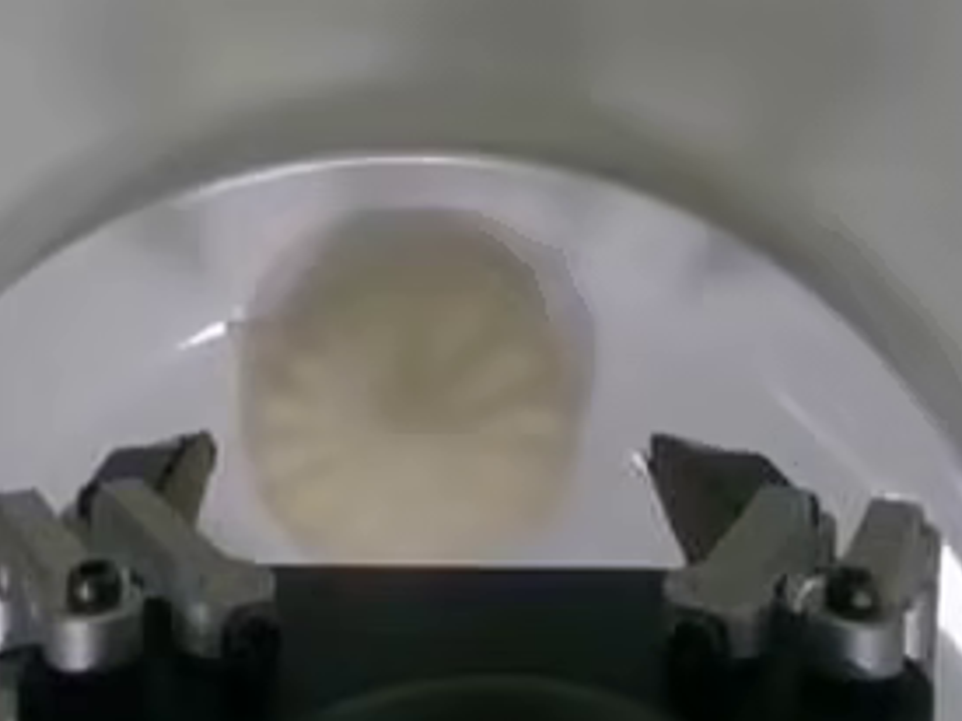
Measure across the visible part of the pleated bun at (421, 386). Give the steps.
Actual size ≈ 8.8 cm
Edges: (239, 386), (589, 386)
Size in the image = 589 - 239 = 350 px
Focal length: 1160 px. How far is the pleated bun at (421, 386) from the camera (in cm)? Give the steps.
Distance from the camera = focal length * actual size / size in the image = 1160 * 8.8 / 350 = 29.2 cm
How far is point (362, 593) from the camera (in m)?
0.16
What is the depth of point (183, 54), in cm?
31.0
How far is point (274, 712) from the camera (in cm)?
13.8
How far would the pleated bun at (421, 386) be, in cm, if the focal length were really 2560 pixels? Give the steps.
Distance from the camera = focal length * actual size / size in the image = 2560 * 8.8 / 350 = 64.4 cm
